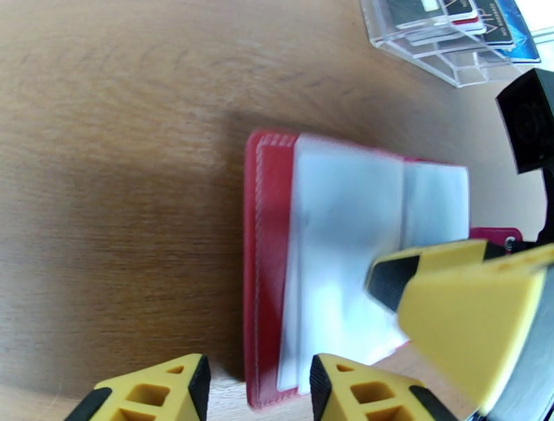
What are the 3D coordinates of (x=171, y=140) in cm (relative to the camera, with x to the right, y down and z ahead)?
(-3.2, -2.7, 9.5)

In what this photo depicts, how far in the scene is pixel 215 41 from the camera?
0.320 feet

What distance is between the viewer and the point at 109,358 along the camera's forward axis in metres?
0.089

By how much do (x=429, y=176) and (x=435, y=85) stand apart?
71 mm

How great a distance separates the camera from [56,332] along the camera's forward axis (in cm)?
8.1

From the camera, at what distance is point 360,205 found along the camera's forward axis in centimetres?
10.9

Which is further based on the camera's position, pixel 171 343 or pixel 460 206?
pixel 460 206

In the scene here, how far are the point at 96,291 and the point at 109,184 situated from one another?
3.7cm

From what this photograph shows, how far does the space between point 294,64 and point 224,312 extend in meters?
0.104

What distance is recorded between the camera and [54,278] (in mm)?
81

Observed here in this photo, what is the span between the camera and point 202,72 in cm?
9.7

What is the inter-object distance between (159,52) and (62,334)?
0.112 m

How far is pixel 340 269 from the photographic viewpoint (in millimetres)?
108

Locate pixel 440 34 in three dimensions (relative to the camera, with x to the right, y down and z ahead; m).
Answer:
(0.094, -0.099, 0.109)

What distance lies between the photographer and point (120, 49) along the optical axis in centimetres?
8.5

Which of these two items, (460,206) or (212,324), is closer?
(212,324)

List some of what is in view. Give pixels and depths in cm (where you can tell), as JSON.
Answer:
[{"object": "clear plastic rack", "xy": [450, 59]}, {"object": "wallet", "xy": [271, 277], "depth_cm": 9.5}]
